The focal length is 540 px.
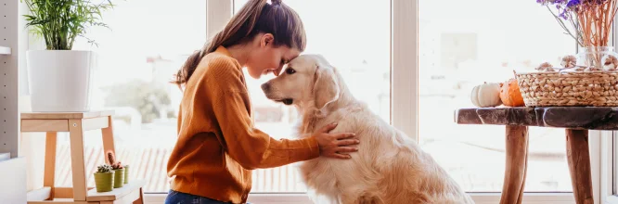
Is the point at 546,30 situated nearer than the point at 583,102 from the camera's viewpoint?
No

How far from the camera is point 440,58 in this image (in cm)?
291

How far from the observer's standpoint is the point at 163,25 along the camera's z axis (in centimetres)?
288

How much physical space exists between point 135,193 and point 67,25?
2.67ft

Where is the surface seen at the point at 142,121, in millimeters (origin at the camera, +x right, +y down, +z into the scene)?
(-902, 108, 2906)

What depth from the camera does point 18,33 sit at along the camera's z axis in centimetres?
192

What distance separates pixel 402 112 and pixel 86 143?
66.7 inches

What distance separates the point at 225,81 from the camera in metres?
1.63

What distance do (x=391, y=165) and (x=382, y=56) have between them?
1172 mm

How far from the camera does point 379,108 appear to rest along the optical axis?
2.92 meters

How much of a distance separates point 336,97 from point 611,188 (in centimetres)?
183

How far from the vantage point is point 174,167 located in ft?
5.65

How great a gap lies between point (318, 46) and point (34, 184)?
1.61m

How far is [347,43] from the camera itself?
2889mm

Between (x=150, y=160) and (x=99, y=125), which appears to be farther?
(x=150, y=160)

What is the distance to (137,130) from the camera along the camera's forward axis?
9.56ft

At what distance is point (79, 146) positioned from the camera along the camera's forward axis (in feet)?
7.17

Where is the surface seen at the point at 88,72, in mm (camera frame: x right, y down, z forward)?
(-959, -127, 2336)

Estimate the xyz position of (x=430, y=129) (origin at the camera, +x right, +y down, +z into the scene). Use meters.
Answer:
(0.66, 0.15, 2.94)

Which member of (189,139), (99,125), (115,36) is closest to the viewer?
(189,139)

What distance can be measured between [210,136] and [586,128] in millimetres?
1185

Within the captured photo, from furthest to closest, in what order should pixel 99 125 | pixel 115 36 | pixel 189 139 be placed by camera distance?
pixel 115 36, pixel 99 125, pixel 189 139

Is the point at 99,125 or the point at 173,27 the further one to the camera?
the point at 173,27
